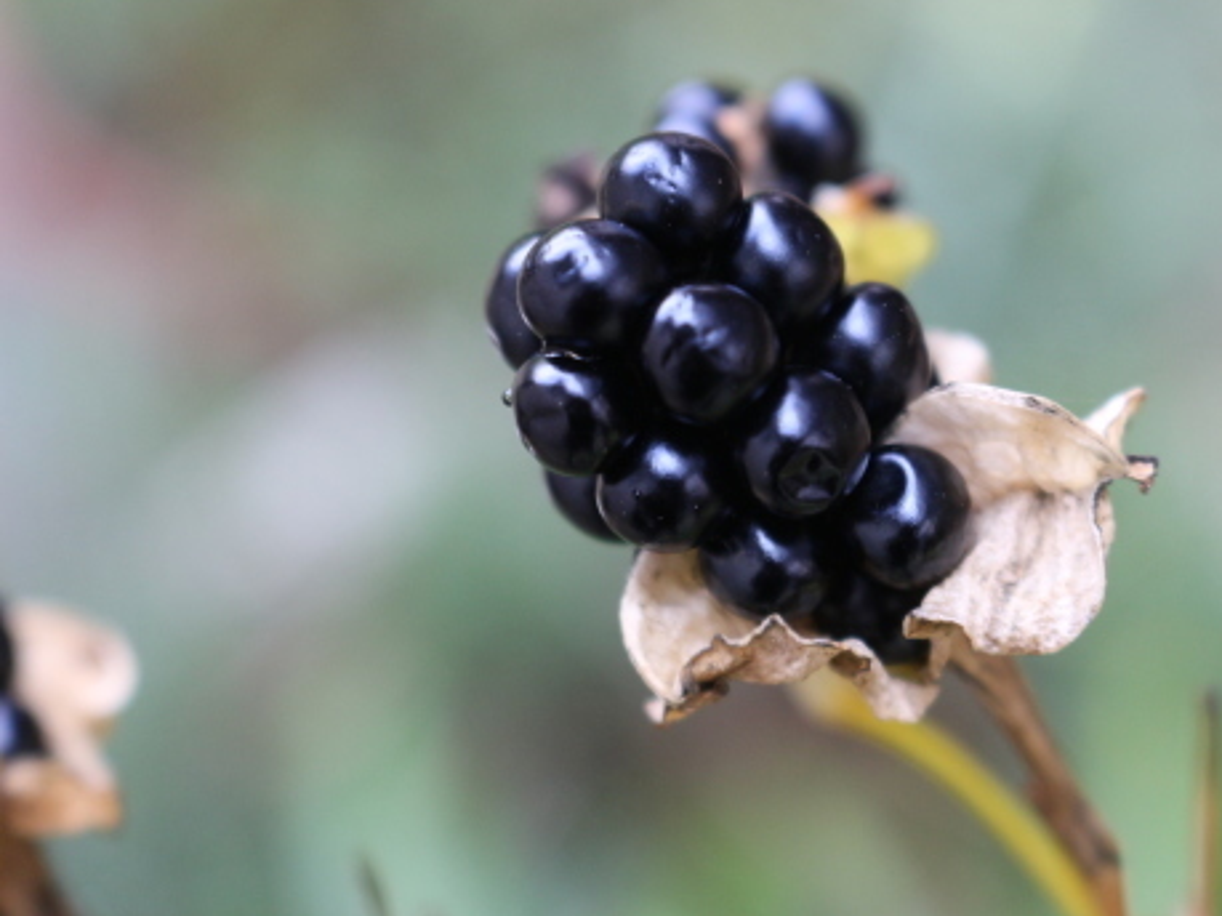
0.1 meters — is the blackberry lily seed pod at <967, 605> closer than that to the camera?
Yes
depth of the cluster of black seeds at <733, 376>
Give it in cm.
7.7 centimeters
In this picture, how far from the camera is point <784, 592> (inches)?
3.2 inches
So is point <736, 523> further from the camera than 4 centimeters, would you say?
Yes
